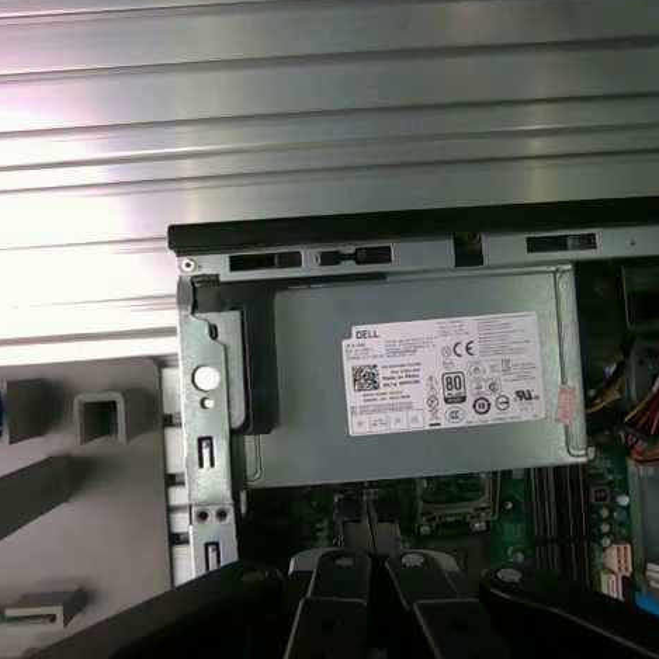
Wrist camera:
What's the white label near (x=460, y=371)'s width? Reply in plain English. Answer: Probably around 4.3 centimetres.
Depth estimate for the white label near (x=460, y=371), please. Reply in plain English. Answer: About 21.6 centimetres.
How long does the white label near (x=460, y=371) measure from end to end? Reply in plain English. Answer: Around 7.6 centimetres long.
